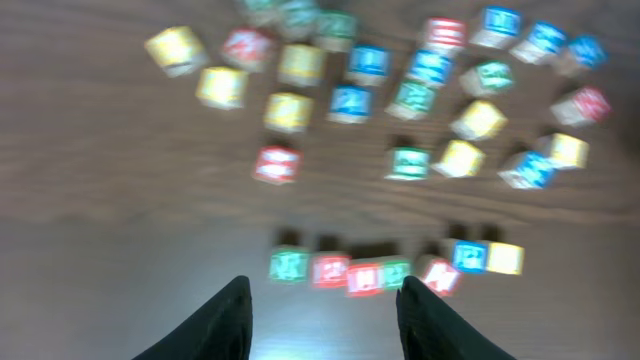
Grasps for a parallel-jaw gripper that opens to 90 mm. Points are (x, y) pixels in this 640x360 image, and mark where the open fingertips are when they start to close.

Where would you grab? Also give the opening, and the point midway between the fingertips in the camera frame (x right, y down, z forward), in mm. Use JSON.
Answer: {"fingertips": [[274, 67], [325, 73]], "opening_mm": 56, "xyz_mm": [-24, -120, 355]}

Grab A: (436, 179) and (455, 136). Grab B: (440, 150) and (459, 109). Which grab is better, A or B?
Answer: A

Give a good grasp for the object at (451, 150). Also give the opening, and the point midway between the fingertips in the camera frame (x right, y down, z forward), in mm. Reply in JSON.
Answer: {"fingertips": [[443, 138], [457, 182]], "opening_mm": 53, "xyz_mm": [145, -22, 367]}

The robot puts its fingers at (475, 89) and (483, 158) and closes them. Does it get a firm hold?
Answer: No

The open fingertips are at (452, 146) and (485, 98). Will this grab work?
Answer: No

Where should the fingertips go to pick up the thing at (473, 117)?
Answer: [[453, 107], [487, 139]]

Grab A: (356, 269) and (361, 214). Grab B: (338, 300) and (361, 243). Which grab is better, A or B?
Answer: B

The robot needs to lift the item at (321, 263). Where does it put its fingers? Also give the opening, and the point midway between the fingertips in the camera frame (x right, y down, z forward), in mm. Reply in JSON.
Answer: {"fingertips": [[354, 299], [359, 249]], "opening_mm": 53, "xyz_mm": [37, 100, 346]}

